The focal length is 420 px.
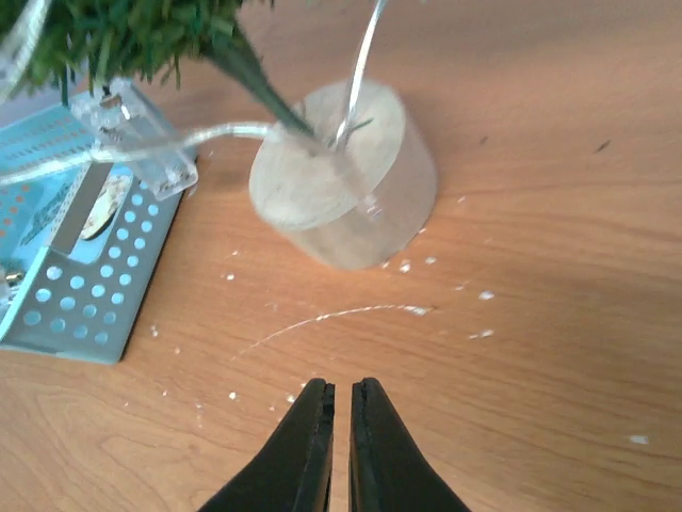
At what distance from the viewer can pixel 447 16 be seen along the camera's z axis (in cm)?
28.6

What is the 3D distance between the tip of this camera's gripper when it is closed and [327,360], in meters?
0.12

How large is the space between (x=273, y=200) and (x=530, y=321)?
0.444ft

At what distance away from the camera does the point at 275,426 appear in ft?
0.71

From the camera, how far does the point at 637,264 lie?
166mm

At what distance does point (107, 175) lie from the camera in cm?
28.1

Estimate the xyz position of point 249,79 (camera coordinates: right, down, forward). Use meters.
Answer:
(-0.035, -0.066, 0.158)

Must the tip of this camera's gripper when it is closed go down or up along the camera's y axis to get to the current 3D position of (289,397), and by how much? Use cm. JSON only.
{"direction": "down", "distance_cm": 4.3}

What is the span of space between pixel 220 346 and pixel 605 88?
257 mm

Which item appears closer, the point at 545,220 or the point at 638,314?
the point at 638,314

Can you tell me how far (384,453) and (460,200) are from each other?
0.583ft

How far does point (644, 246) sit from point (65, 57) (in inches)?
8.73

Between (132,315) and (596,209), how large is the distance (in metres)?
0.30

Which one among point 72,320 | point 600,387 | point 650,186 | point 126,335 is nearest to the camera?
point 600,387

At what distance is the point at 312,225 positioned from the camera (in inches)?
7.72

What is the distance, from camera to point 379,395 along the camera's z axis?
8.3 centimetres

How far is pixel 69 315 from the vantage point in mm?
265

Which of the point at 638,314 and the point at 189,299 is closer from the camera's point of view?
the point at 638,314

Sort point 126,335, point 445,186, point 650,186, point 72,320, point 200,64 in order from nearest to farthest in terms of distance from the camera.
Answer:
1. point 650,186
2. point 445,186
3. point 72,320
4. point 126,335
5. point 200,64

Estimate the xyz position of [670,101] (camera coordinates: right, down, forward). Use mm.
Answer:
(149, -69, 186)

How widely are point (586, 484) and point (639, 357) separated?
0.164 ft

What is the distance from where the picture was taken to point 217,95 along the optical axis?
403 millimetres

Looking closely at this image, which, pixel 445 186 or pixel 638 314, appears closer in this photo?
pixel 638 314

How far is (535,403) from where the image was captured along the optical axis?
16.4 centimetres

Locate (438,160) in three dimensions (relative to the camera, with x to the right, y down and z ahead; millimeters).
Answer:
(56, -53, 237)

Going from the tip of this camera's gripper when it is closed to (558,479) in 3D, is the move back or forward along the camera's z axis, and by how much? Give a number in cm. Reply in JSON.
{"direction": "forward", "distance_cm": 5.4}

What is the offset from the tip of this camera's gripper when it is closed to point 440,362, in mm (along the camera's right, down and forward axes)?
(44, 16, 93)
